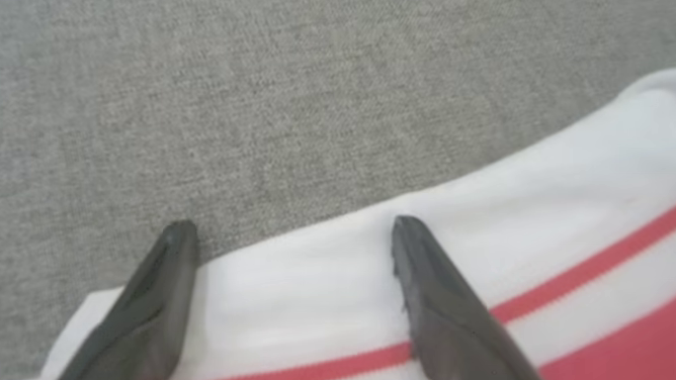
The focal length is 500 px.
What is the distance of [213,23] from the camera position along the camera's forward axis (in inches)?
4.69

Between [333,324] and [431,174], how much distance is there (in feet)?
0.135

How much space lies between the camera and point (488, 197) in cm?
11.2

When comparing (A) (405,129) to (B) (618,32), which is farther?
(B) (618,32)

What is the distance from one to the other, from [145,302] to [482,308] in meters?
0.055

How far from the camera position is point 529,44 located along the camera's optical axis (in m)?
0.134

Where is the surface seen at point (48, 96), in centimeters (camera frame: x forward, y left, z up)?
(10.4, 6.5, 2.1)

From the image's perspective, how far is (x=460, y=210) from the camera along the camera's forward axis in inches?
4.33

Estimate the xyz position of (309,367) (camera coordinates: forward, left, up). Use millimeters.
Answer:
(90, 5, -33)

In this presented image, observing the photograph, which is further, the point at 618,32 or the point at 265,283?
the point at 618,32

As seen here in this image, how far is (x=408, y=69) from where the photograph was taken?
124mm

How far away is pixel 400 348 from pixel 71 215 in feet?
0.230

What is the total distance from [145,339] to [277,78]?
0.067 m

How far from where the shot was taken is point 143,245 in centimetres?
9.6

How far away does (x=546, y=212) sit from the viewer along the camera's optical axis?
0.112 metres

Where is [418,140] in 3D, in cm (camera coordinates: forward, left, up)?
(11.6, -1.8, 1.1)

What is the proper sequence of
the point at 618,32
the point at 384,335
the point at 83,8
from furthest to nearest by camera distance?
the point at 618,32
the point at 83,8
the point at 384,335

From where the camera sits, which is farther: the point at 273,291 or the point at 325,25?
the point at 325,25

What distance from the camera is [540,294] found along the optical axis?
104 millimetres

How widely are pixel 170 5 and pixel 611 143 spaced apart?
0.111 m

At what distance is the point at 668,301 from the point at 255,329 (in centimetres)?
8.4

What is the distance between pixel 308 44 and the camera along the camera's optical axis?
121mm

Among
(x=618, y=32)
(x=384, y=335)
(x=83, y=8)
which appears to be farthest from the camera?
(x=618, y=32)
